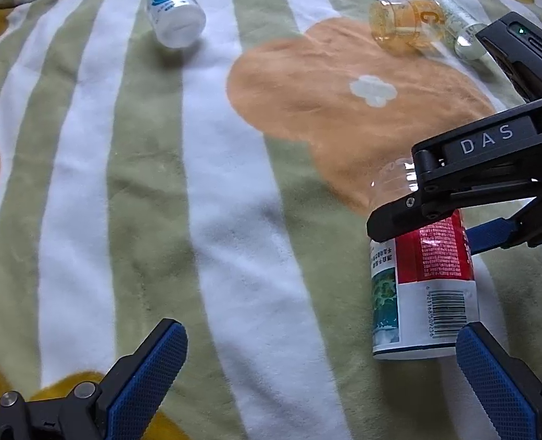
Q: Give a pixel on the striped blanket, and its distance along the optical axis in cm. Don't guess: give can't see it if it isn't shown.
A: (78, 184), 22.8cm
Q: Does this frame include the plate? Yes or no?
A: no
